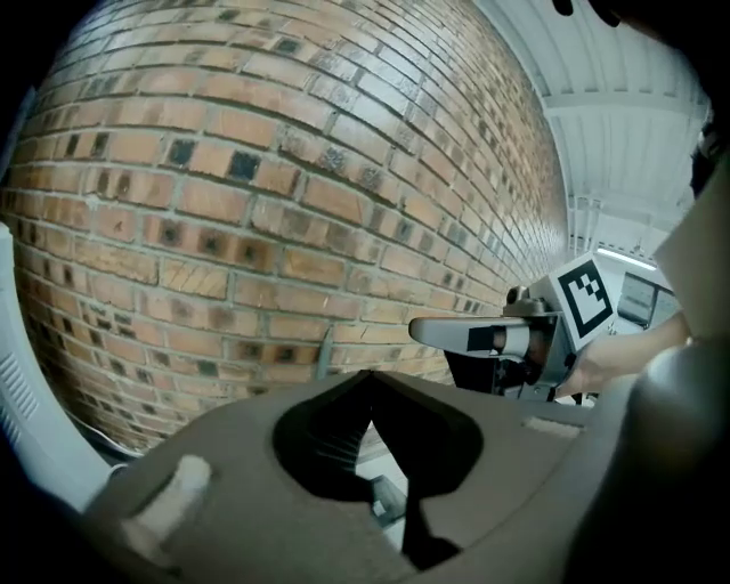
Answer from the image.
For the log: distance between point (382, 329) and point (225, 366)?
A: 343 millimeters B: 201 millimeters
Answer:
A: 343 millimeters
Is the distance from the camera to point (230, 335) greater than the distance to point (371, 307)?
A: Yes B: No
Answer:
B: No
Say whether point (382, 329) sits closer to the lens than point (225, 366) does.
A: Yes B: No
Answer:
B: No
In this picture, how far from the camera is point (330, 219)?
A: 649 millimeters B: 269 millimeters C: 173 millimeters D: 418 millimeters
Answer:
B: 269 millimeters
